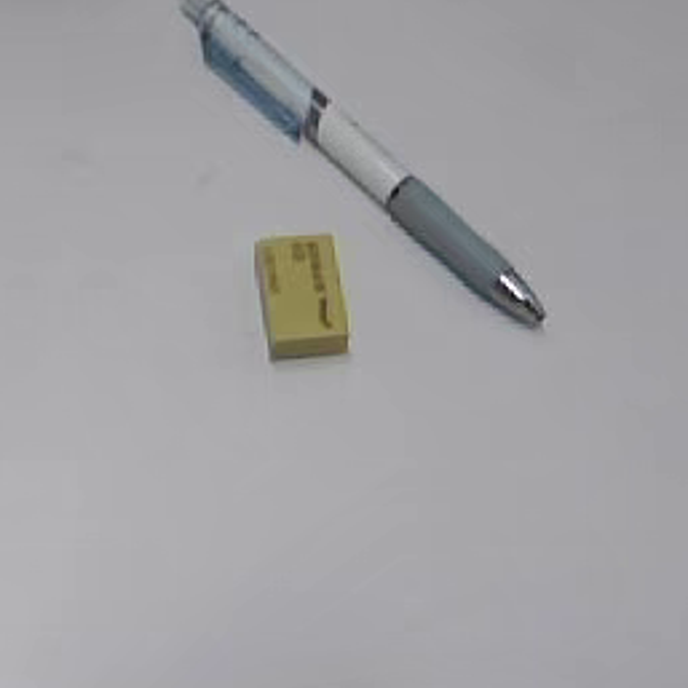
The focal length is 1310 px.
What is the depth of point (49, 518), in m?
0.339
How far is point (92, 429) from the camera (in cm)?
34.9
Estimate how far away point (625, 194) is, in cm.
38.4
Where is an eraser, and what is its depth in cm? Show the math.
Pixel: (301, 298)
Endpoints: (295, 236), (311, 358)
Span in pixels = sqrt((311 - 295)^2 + (358 - 236)^2) = 123 px
Actual span: about 3.4 cm
Distance = focal length * actual span / span in pixels = 1310 * 3.4 / 123 = 36.2 cm
